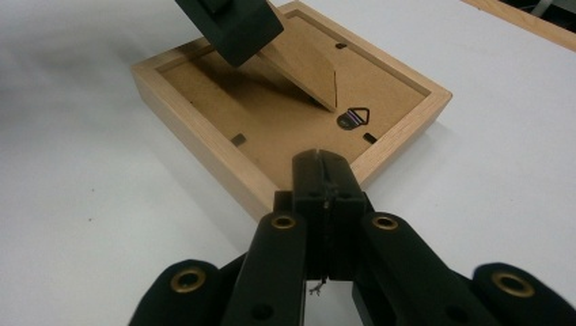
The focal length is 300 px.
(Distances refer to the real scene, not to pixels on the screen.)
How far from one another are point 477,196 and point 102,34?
0.261m

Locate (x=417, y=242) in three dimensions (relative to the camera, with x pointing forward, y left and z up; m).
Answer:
(0.064, -0.028, -0.017)

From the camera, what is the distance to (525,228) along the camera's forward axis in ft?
0.491

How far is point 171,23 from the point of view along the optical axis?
0.729 ft

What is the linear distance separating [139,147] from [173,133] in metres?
0.019

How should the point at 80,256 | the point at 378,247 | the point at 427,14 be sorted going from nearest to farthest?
the point at 378,247, the point at 80,256, the point at 427,14

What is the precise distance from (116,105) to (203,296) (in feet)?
0.507

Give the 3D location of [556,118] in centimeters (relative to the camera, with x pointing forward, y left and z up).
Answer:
(20.2, -18.6, 3.0)

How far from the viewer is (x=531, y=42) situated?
25.9cm

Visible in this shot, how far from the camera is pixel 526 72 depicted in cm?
23.2

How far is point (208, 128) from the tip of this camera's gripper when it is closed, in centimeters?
5.2

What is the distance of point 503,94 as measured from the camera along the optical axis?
213mm

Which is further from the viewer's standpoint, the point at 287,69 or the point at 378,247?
the point at 287,69

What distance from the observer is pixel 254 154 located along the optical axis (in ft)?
0.418

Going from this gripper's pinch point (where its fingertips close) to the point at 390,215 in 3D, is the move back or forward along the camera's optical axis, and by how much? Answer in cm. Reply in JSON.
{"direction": "back", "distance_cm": 3.9}

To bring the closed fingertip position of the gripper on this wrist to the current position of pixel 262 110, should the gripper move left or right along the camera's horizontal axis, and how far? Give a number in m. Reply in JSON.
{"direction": "left", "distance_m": 0.021}

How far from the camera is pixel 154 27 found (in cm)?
21.7

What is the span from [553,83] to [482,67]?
54 millimetres

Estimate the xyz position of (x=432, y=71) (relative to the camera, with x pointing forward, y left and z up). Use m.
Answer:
(0.220, -0.109, 0.068)

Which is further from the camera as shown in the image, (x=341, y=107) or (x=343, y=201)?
(x=341, y=107)

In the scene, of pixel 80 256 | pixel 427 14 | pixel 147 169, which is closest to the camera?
pixel 80 256

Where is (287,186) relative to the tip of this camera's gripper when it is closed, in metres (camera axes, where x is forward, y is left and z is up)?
(0.007, 0.009, -0.003)

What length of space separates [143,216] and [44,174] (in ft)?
0.181

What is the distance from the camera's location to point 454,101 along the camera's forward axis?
20.2cm

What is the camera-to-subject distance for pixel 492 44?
0.825 feet

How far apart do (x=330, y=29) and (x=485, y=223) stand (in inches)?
5.54

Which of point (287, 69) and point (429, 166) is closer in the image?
point (287, 69)
